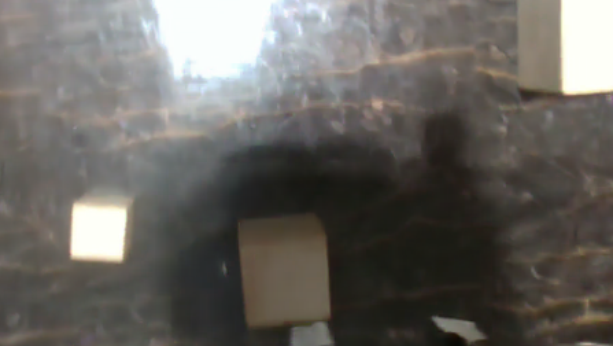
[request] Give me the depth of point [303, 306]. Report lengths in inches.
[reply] 13.5
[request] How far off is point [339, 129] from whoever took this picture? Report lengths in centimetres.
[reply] 38.2
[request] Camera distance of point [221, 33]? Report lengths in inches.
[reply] 14.4
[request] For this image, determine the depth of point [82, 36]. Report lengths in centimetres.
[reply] 35.7
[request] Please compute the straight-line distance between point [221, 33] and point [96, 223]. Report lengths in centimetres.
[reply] 13.1
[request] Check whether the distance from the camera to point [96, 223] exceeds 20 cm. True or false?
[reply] True
